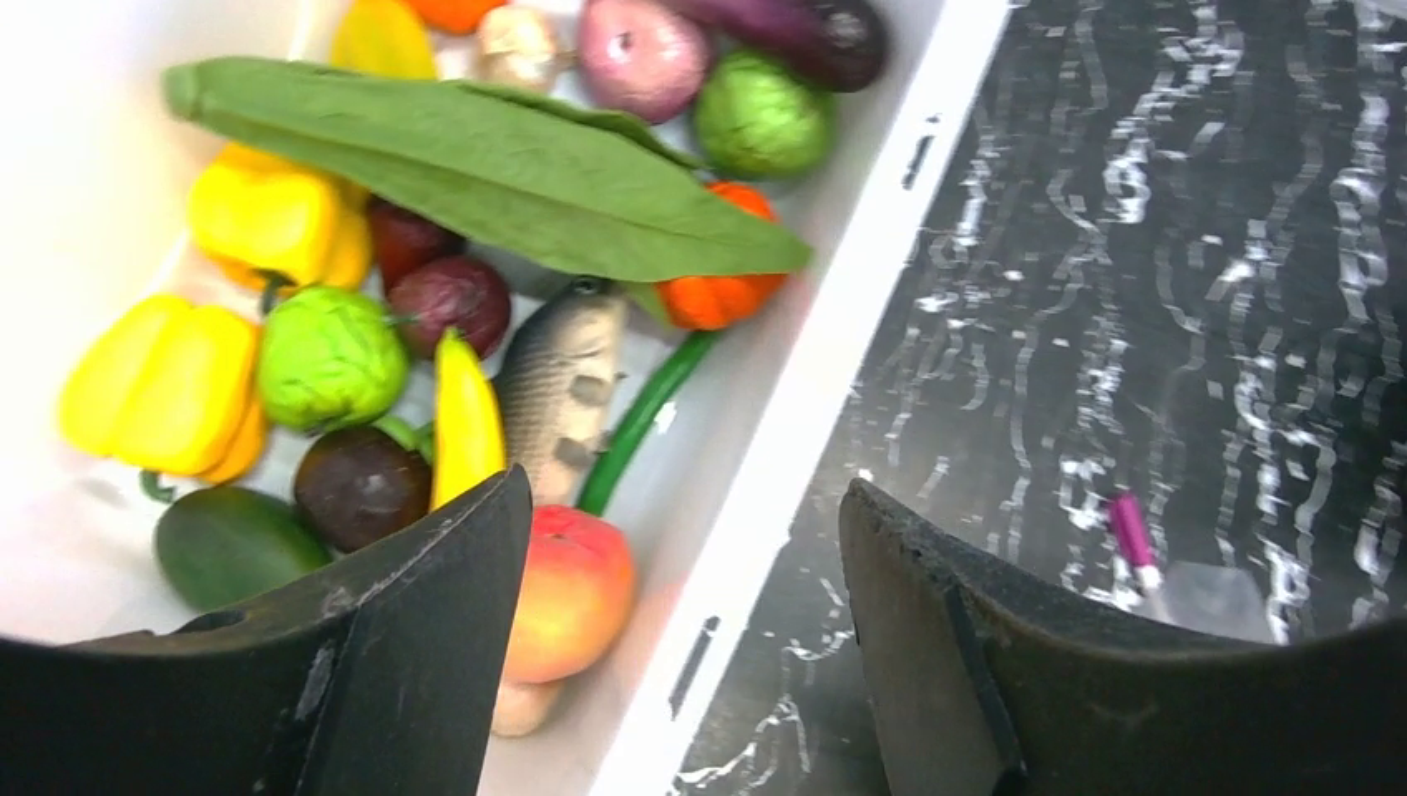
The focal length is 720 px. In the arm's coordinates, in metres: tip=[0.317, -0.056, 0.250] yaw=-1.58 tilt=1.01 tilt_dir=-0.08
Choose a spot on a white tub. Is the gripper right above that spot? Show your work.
White tub: pixel (797, 450)
Spot straight below the gripper: (641, 499)
Gap right in the image ~ 0.050 m
Gap up in the image ~ 0.016 m
Image right, in the arm's axes = (cos(yaw), sin(yaw)) = (cos(-1.58), sin(-1.58)) = (-0.009, -1.000)
Image up, in the arm's axes = (-sin(yaw), cos(yaw)) = (1.000, -0.009)
Move = gap right * image right + gap up * image up = 0.050 * (-0.009, -1.000) + 0.016 * (1.000, -0.009) = (0.016, -0.050) m
Goal = tip + move = (0.317, -0.056) + (0.016, -0.050) = (0.333, -0.106) m
Length of the move = sqrt(0.016**2 + (-0.050)**2) = 0.052 m
Lined up (within 0.02 m)? 0.052 >= 0.02, so no
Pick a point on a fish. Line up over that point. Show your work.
Fish: pixel (556, 385)
Spot straight below the gripper: (641, 499)
Gap right in the image ~ -0.043 m
Gap up in the image ~ 0.055 m
Image right, in the arm's axes = (cos(yaw), sin(yaw)) = (cos(-1.58), sin(-1.58)) = (-0.009, -1.000)
Image up, in the arm's axes = (-sin(yaw), cos(yaw)) = (1.000, -0.009)
Move = gap right * image right + gap up * image up = -0.043 * (-0.009, -1.000) + 0.055 * (1.000, -0.009) = (0.055, 0.043) m
Goal = tip + move = (0.317, -0.056) + (0.055, 0.043) = (0.372, -0.013) m
Length of the move = sqrt(0.055**2 + 0.043**2) = 0.070 m
Lined up before the move (within 0.02 m)? 0.070 >= 0.02, so no
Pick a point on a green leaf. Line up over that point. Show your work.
Green leaf: pixel (481, 166)
Spot straight below the gripper: (641, 499)
Gap right in the image ~ -0.072 m
Gap up in the image ~ 0.141 m
Image right, in the arm's axes = (cos(yaw), sin(yaw)) = (cos(-1.58), sin(-1.58)) = (-0.009, -1.000)
Image up, in the arm's axes = (-sin(yaw), cos(yaw)) = (1.000, -0.009)
Move = gap right * image right + gap up * image up = -0.072 * (-0.009, -1.000) + 0.141 * (1.000, -0.009) = (0.142, 0.071) m
Goal = tip + move = (0.317, -0.056) + (0.142, 0.071) = (0.459, 0.015) m
Length of the move = sqrt(0.142**2 + 0.071**2) = 0.159 m
Lined up before the move (within 0.02 m)? 0.159 >= 0.02, so no
